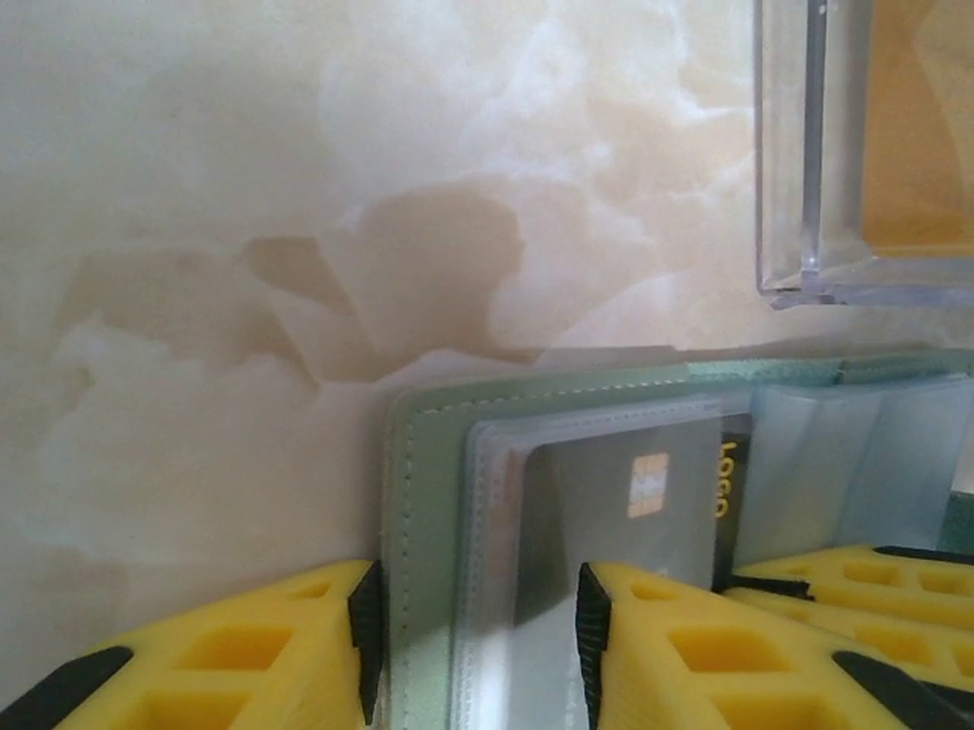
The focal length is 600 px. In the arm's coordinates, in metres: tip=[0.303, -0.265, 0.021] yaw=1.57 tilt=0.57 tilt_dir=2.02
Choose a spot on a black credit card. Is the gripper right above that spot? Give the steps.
Black credit card: pixel (626, 510)
Going straight down, the gripper lands at: (482, 588)
Offset right in the picture ≈ 0.026 m
Offset up in the picture ≈ 0.009 m
Picture right, in the arm's axes = (cos(yaw), sin(yaw)) = (cos(1.57), sin(1.57)) = (0.001, 1.000)
Picture up, in the arm's axes = (-sin(yaw), cos(yaw)) = (-1.000, 0.001)
Move = offset right × picture right + offset up × picture up = 0.026 × (0.001, 1.000) + 0.009 × (-1.000, 0.001) = (-0.009, 0.026) m
New position = tip + move = (0.303, -0.265) + (-0.009, 0.026) = (0.294, -0.239) m
Length of the move = √((-0.009)² + 0.026²) = 0.028 m
Lined up (within 0.02 m)? 0.028 ≥ 0.02, so no
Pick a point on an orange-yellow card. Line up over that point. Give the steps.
Orange-yellow card: pixel (921, 122)
Going straight down, the gripper lands at: (482, 588)
Offset right in the picture ≈ 0.085 m
Offset up in the picture ≈ 0.074 m
Picture right, in the arm's axes = (cos(yaw), sin(yaw)) = (cos(1.57), sin(1.57)) = (0.001, 1.000)
Picture up, in the arm's axes = (-sin(yaw), cos(yaw)) = (-1.000, 0.001)
Move = offset right × picture right + offset up × picture up = 0.085 × (0.001, 1.000) + 0.074 × (-1.000, 0.001) = (-0.074, 0.085) m
New position = tip + move = (0.303, -0.265) + (-0.074, 0.085) = (0.229, -0.180) m
Length of the move = √((-0.074)² + 0.085²) = 0.113 m
Lined up before moving (within 0.02 m)? 0.113 ≥ 0.02, so no
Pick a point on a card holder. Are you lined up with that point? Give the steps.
Card holder: pixel (401, 517)
Going straight down, the gripper lands at: (482, 588)
Offset right in the picture ≈ -0.013 m
Offset up in the picture ≈ 0.014 m
Picture right, in the arm's axes = (cos(yaw), sin(yaw)) = (cos(1.57), sin(1.57)) = (0.001, 1.000)
Picture up, in the arm's axes = (-sin(yaw), cos(yaw)) = (-1.000, 0.001)
Move = offset right × picture right + offset up × picture up = -0.013 × (0.001, 1.000) + 0.014 × (-1.000, 0.001) = (-0.014, -0.013) m
New position = tip + move = (0.303, -0.265) + (-0.014, -0.013) = (0.289, -0.278) m
Length of the move = √((-0.014)² + (-0.013)²) = 0.019 m
Lined up (within 0.02 m)? 0.019 < 0.02, so yes
